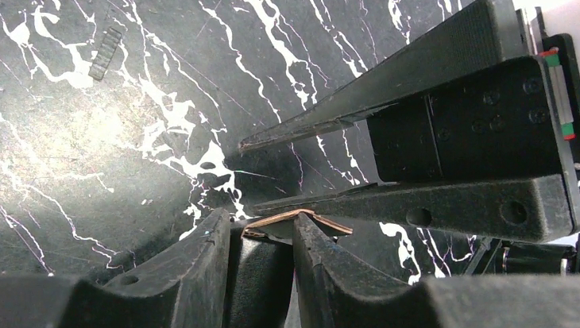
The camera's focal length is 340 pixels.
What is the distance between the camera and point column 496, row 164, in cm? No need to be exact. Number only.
14

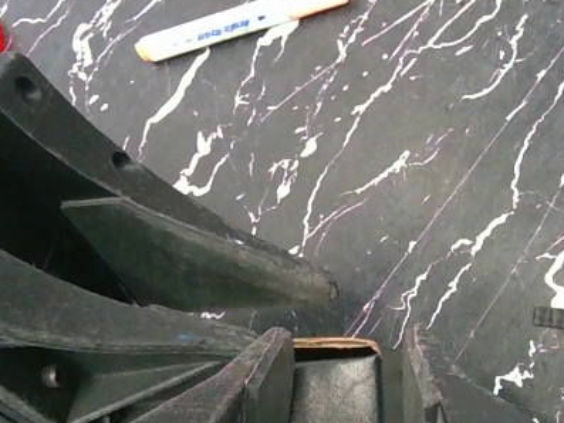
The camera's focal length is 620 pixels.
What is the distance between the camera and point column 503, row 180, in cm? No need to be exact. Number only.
22

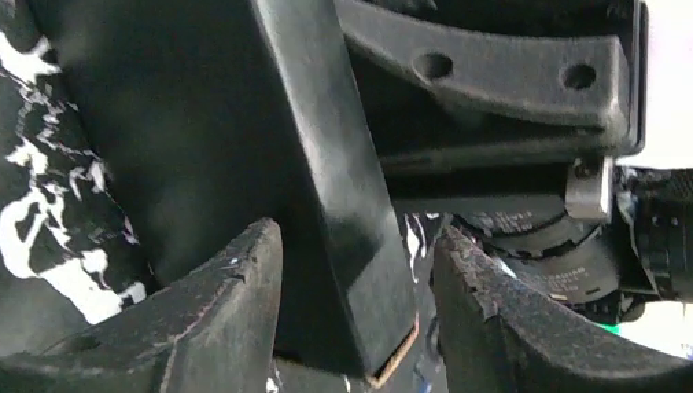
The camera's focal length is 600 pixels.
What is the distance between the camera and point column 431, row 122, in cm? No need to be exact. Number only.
16

